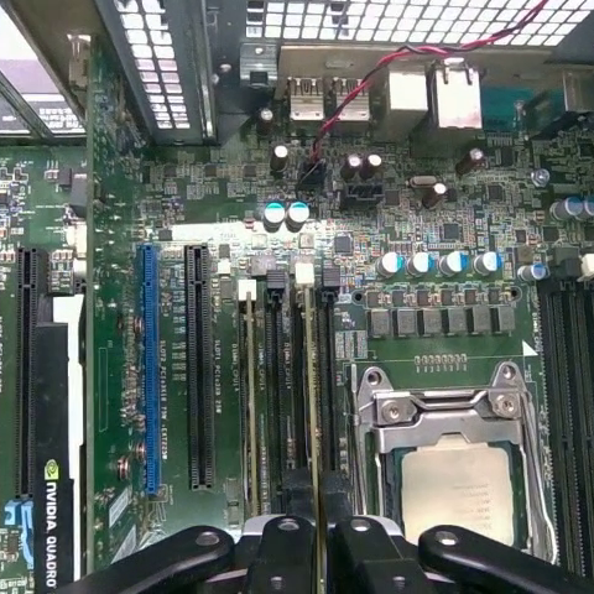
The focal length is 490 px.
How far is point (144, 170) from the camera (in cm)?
19.0
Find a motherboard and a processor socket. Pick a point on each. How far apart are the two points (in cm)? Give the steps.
Motherboard: at (434, 223), depth ~ 20.3 cm
Processor socket: at (453, 477), depth ~ 18.6 cm
Offset in the image plane ~ 9.9 cm
Depth offset = 20.3 - 18.6 = 1.7 cm
Total distance = sqrt(offset in the image plane**2 + depth offset**2) = sqrt(9.9**2 + 1.7**2) = 10.0 cm
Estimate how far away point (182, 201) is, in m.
0.194
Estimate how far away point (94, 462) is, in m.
0.116
